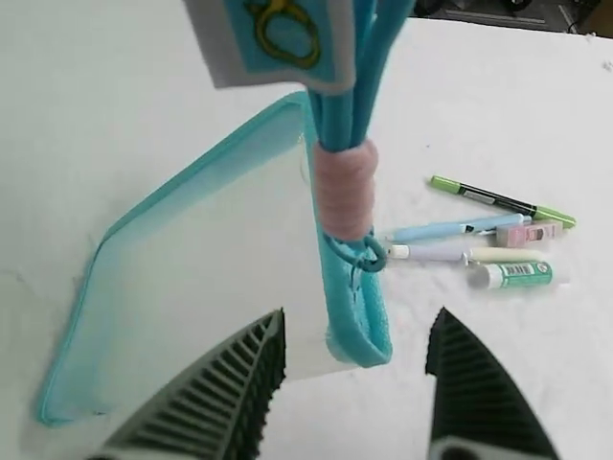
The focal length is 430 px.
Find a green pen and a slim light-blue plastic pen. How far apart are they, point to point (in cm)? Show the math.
Green pen: pixel (539, 213), depth ≈ 38.9 cm
Slim light-blue plastic pen: pixel (443, 229), depth ≈ 36.4 cm
Gap across the image ≈ 9.4 cm
Depth gap = 38.9 − 36.4 = 2.5 cm
Total distance = √(gap across the image² + depth gap²) = √(9.4² + 2.5²) = 9.7 cm
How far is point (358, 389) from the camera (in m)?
0.29
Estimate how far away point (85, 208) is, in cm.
32.9
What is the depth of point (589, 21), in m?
1.62
